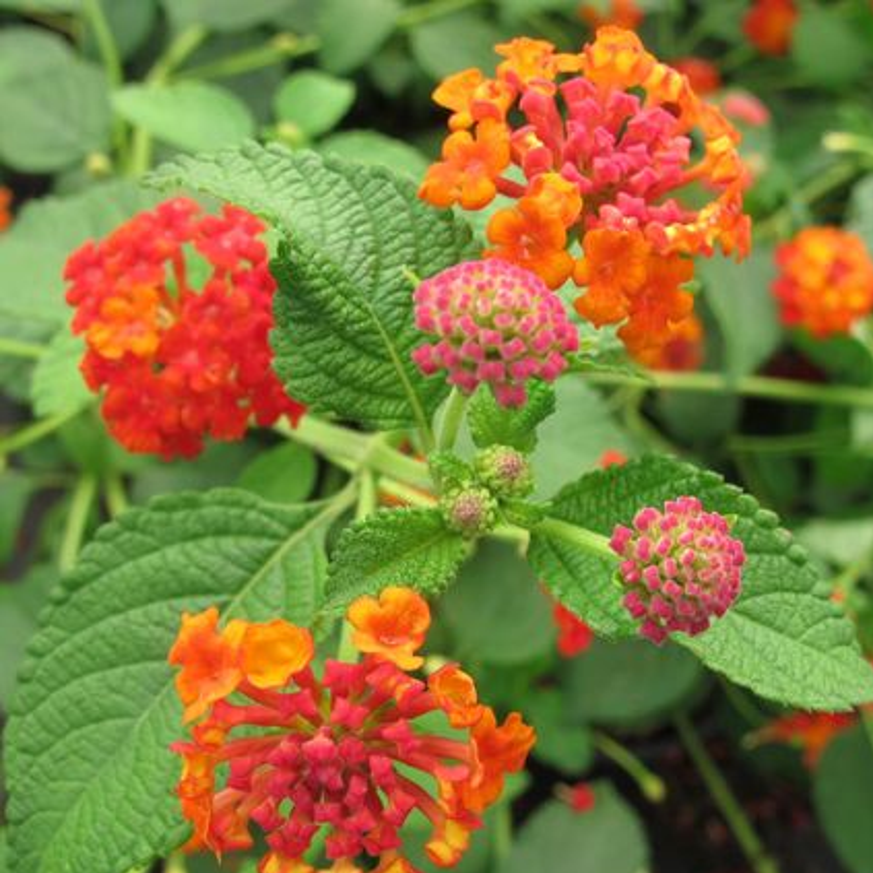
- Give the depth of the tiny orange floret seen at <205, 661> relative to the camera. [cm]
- Around 18.4 cm.
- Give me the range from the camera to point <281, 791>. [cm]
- Around 18.4 cm.
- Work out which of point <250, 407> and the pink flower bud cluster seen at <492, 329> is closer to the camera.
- The pink flower bud cluster seen at <492, 329>.
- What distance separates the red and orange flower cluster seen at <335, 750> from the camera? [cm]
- Around 18.3 cm.
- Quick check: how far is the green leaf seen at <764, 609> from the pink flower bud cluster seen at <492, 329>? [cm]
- Around 4.4 cm.
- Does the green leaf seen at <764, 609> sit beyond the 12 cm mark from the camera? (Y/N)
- Y.
